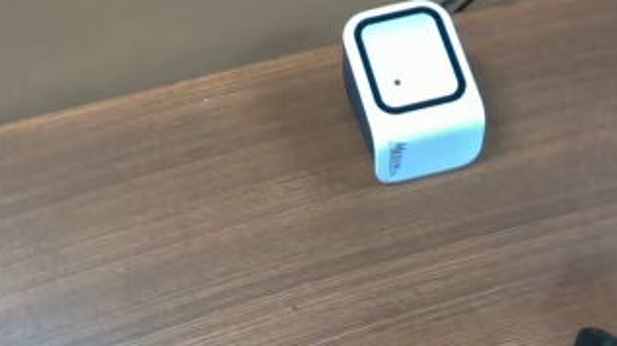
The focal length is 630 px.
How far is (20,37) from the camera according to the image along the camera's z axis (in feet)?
1.721

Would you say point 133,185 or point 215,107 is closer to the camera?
point 133,185

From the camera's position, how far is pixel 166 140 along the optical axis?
559 millimetres

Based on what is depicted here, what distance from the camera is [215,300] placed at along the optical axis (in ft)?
1.558

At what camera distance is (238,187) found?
0.529 m

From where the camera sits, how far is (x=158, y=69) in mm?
600

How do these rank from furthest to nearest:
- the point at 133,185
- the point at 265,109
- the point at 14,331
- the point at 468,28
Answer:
the point at 468,28
the point at 265,109
the point at 133,185
the point at 14,331

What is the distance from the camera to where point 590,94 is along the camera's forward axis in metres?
0.568

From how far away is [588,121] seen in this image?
552mm

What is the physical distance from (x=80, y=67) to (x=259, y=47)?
0.173 meters

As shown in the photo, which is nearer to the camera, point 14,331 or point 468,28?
point 14,331

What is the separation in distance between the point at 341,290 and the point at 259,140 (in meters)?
0.155

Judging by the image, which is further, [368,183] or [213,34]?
[213,34]

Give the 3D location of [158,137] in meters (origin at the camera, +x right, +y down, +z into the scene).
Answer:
(-0.137, -0.033, 0.563)

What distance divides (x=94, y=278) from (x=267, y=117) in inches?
8.02

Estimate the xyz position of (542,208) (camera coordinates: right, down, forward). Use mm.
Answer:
(179, 27, 508)

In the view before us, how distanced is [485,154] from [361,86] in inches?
4.97

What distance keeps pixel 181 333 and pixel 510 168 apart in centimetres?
29.2

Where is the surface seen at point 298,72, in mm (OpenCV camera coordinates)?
(-11, -95, 596)

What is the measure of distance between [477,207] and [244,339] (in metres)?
0.208

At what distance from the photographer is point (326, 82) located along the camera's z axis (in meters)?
0.589

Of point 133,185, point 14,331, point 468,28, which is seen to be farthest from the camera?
point 468,28

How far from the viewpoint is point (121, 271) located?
49.1 centimetres
